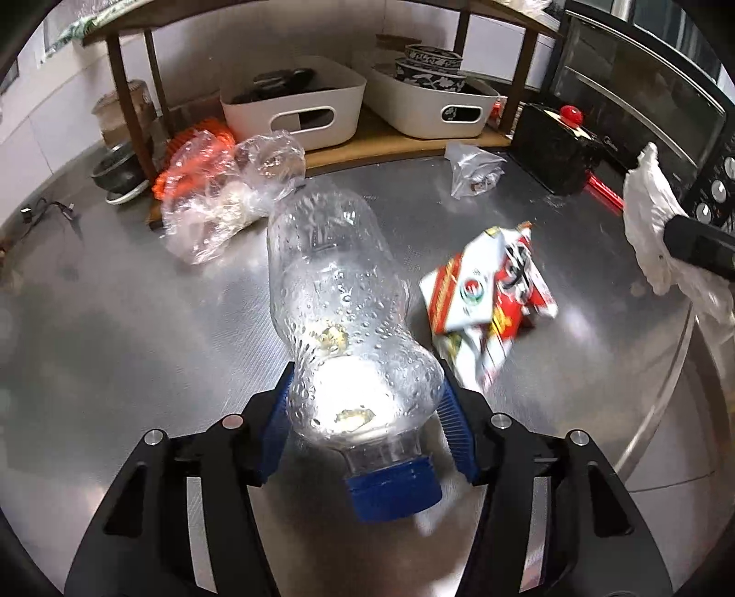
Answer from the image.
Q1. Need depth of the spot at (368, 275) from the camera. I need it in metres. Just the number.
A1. 0.119

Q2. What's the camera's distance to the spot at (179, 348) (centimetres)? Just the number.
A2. 14.4

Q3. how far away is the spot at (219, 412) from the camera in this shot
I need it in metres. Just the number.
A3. 0.128

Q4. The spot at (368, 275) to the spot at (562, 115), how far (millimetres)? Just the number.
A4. 323

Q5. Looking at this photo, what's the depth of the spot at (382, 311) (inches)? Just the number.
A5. 4.4

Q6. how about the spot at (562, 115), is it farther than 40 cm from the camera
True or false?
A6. false

